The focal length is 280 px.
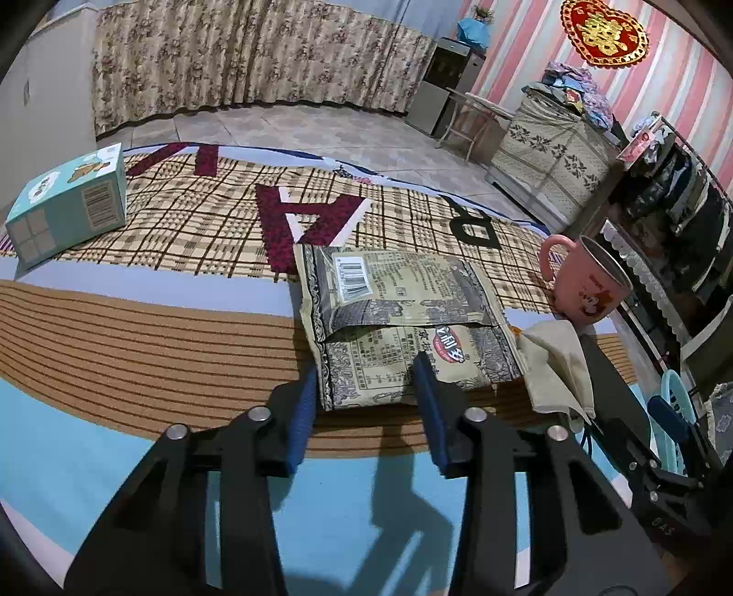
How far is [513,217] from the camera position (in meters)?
1.656

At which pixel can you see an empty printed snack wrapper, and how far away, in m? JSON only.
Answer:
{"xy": [393, 317], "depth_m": 0.136}

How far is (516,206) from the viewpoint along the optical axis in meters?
1.844

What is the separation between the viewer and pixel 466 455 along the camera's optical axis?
0.206 feet

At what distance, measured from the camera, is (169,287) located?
0.134 metres

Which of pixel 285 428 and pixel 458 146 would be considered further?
pixel 458 146

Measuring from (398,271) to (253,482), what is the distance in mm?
131

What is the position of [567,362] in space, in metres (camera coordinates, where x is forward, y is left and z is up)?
(0.145, -0.130, -0.046)

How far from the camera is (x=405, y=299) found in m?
0.146

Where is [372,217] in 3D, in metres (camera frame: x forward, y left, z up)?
(0.233, -0.005, 0.062)

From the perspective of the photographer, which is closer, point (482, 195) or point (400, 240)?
point (400, 240)

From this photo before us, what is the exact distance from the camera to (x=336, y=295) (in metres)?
0.143

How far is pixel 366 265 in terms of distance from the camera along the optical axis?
159mm

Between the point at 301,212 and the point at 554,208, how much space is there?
6.699 ft

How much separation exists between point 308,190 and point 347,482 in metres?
0.218

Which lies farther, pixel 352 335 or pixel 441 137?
pixel 441 137

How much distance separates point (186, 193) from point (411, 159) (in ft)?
5.825

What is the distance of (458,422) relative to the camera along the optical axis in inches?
2.92

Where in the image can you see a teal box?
(68,206)
